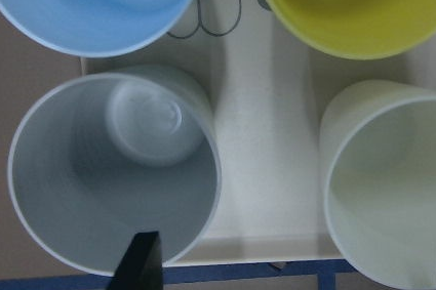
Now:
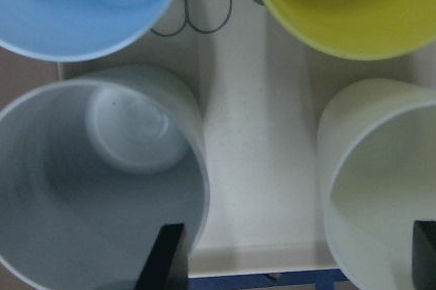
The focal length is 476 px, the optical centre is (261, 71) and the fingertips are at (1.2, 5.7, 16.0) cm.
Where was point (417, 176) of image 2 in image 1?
[413, 171]
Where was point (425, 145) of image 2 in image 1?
[420, 141]
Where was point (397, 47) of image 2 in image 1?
[389, 48]
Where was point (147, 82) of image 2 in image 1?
[162, 80]
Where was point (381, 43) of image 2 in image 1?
[375, 44]
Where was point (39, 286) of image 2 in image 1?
[69, 262]
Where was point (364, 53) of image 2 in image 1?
[362, 53]
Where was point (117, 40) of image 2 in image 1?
[136, 41]
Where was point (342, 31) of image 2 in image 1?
[341, 34]
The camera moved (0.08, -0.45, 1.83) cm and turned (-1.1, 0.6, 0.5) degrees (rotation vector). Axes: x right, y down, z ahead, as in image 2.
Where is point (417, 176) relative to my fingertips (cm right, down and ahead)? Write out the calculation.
In image 1: (413, 171)
Lens distortion: small
Corrected for the turn = (413, 171) rotated by (1.1, -0.6, -0.5) degrees = (408, 160)
Disparity in y = 160 - 176 = -16 px
Pixels from centre = 160 - 71 = 89 px
Depth = (focal length × move down - pixels from centre × move ahead) / disparity = (476 × (-0.45) - 89 × 1.83) / (-16) = (-214.2 - 162.87) / (-16) = -377.07 / (-16) = 23.6 cm
Right of the camera = (x - centre x) × depth / focal length = (417 - 261) × 23.6 / 476 = 7.7 cm
Down from the camera = (y - centre y) × depth / focal length = (176 - 71) × 23.6 / 476 = 5.2 cm
From the fingertips = (right, down, depth) - fingertips = (7.7, 5.2, 23.6) - (1.2, 5.7, 16.0) = (6.5, -0.5, 7.6) cm
Between the fingers? no
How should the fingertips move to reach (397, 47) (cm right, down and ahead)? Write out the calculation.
In image 1: (389, 48)
Lens distortion: small
Corrected for the turn = (389, 48) rotated by (1.1, -0.6, -0.5) degrees = (384, 38)
Disparity in x = 384 - 397 = -13 px
Pixels from centre = 384 - 261 = 123 px
Depth = (focal length × move right - pixels from centre × move ahead) / disparity = (476 × 0.08 - 123 × 1.83) / (-13) = (38.08 - 225.09) / (-13) = -187.01 / (-13) = 14.4 cm
Right of the camera = (x - centre x) × depth / focal length = (397 - 261) × 14.4 / 476 = 4.1 cm
Down from the camera = (y - centre y) × depth / focal length = (47 - 71) × 14.4 / 476 = -0.7 cm
From the fingertips = (right, down, depth) - fingertips = (4.1, -0.7, 14.4) - (1.2, 5.7, 16.0) = (2.9, -6.4, -1.6) cm
Between the fingers? no
